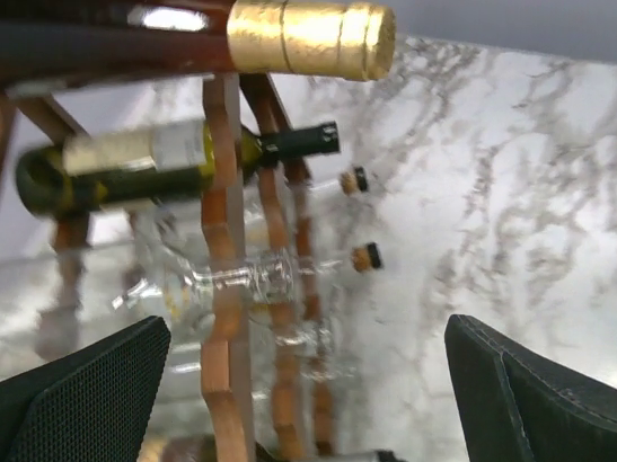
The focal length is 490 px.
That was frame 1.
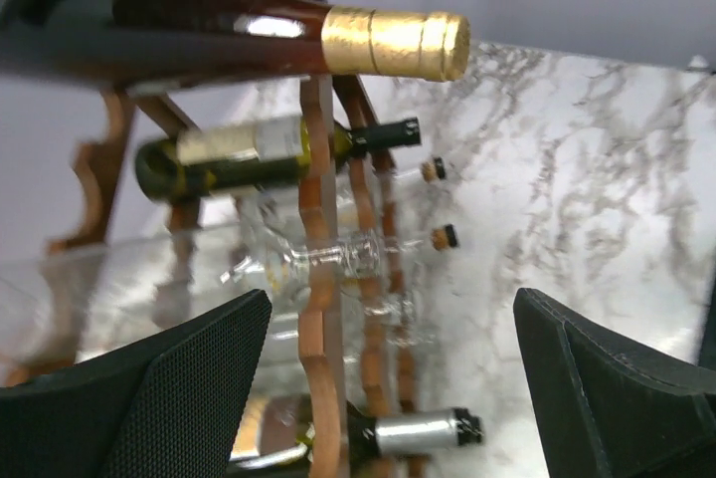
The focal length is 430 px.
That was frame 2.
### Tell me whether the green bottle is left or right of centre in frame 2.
left

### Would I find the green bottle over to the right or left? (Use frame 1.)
left

